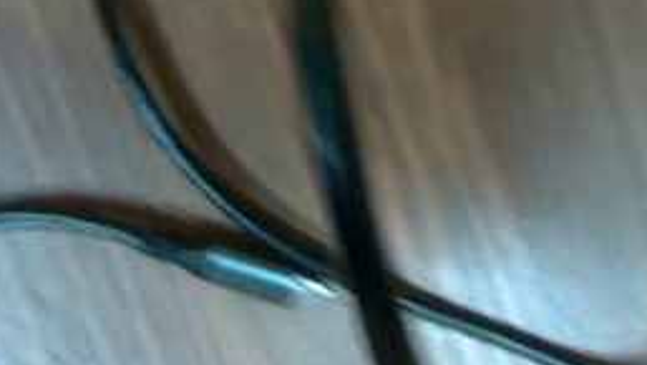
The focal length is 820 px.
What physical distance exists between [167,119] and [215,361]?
0.059 m

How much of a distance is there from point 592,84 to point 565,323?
0.198 feet

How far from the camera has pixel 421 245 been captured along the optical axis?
198 mm

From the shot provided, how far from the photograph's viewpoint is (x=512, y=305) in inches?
7.87

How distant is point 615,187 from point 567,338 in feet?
0.132

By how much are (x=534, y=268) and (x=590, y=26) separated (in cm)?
6.1

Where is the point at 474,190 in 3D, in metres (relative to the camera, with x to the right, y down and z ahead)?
(0.037, 0.002, 0.196)

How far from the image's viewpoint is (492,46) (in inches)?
7.47

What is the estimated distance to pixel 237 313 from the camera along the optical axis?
0.202 m

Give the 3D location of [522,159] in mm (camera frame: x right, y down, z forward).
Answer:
(48, -5, 194)

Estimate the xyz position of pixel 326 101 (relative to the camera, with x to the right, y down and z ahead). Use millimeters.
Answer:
(1, -19, 193)

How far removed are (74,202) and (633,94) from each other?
13.4cm

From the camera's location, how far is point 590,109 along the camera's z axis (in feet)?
0.628

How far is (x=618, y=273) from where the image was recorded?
0.198 m

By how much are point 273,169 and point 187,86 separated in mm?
27

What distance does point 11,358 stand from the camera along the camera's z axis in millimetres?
205

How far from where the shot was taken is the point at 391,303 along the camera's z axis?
0.658 ft

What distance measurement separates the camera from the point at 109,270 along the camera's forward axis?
201 mm
